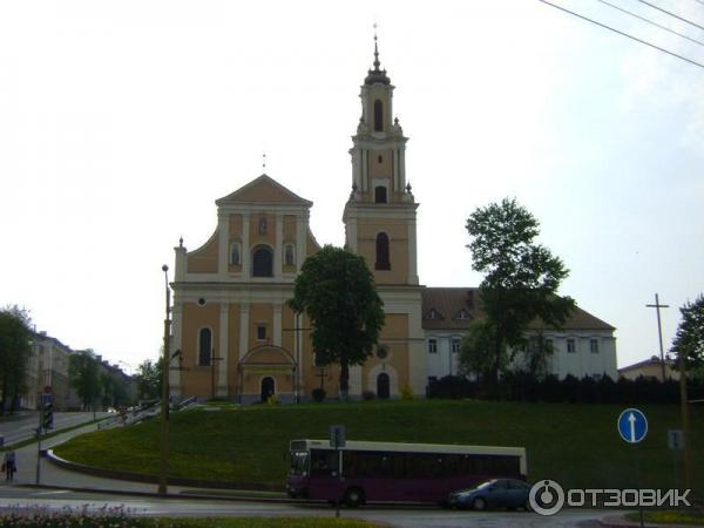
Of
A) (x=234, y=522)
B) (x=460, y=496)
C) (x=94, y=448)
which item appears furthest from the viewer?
(x=94, y=448)

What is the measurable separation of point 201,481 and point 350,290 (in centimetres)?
2730

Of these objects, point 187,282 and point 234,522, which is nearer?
point 234,522

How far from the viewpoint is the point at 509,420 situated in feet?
174

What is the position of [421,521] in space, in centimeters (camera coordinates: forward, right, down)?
(2292, 182, 671)

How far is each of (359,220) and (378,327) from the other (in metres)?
14.6

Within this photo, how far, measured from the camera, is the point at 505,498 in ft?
99.8

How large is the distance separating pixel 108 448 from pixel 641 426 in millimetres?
31273

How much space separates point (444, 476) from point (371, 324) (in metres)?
29.4

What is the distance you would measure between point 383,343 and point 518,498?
4257 centimetres

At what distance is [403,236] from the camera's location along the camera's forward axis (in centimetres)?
7469

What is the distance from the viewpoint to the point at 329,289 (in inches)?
2392

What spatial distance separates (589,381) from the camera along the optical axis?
6178 centimetres

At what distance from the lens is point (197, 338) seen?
7106 centimetres

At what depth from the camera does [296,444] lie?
32062 mm

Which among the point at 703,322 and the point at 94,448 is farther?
the point at 703,322

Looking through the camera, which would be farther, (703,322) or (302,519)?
(703,322)

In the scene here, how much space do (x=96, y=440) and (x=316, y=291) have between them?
19526mm

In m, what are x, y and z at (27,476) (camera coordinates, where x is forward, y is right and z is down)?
(37.91, -13.97, 9.17)

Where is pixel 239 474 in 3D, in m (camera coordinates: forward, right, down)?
(38.41, -4.89, 9.19)

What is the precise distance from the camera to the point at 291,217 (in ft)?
243

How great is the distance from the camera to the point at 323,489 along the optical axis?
30641 mm

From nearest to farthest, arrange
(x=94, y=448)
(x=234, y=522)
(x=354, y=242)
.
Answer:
(x=234, y=522) < (x=94, y=448) < (x=354, y=242)
